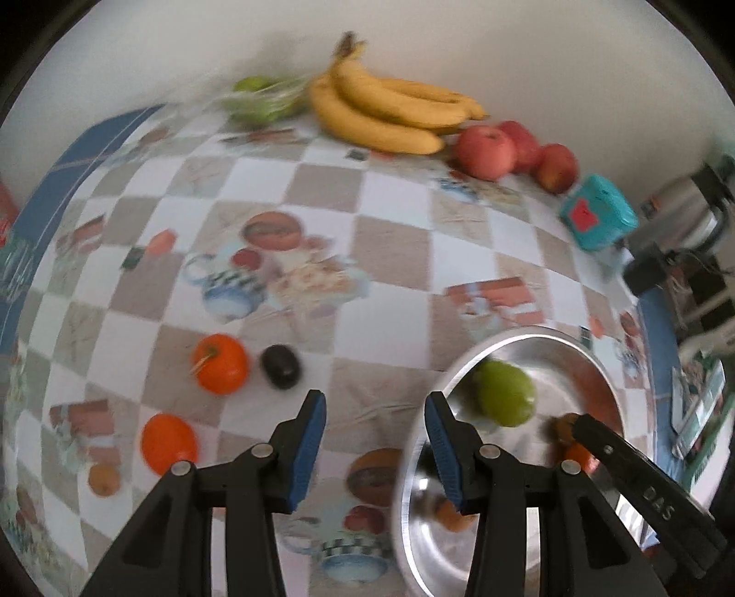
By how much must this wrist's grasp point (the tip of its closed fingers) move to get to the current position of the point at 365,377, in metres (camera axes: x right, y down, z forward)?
(-0.004, 0.001, 0.054)

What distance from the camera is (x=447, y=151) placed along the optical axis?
309 mm

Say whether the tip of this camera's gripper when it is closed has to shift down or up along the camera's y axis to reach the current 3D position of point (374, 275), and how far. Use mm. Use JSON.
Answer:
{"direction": "up", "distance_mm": 71}

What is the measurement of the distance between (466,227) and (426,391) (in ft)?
0.537

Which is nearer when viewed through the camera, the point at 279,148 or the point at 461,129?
the point at 279,148

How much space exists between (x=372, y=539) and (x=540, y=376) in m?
0.182

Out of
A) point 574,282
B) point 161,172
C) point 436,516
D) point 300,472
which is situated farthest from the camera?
point 574,282

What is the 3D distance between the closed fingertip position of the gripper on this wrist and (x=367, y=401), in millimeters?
51

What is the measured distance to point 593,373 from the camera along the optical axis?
0.629 feet

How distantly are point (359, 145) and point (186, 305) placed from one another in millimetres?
245

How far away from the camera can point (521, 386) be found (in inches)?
6.37

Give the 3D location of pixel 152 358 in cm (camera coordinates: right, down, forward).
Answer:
(-15.8, 2.5, 15.7)

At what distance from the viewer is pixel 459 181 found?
0.923 feet

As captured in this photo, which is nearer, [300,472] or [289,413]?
[300,472]

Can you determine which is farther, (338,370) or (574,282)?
(574,282)

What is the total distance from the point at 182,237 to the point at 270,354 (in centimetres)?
14.5

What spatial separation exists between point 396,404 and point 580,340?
0.686ft

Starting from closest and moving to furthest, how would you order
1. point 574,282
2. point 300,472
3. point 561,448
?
1. point 300,472
2. point 561,448
3. point 574,282

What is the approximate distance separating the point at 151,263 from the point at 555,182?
1.628 ft

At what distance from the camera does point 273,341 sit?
0.181 meters

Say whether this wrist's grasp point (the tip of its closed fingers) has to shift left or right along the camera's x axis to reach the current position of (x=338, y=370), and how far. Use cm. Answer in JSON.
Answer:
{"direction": "left", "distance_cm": 2.2}

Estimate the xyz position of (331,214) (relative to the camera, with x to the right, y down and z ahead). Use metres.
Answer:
(-0.035, -0.093, 0.227)

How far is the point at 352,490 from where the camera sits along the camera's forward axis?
0.509 feet

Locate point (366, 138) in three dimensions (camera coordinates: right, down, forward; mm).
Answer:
(-6, -200, 260)

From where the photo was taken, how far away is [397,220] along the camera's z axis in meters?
0.237

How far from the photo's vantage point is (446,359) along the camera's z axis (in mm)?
200

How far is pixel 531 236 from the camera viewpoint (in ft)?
0.896
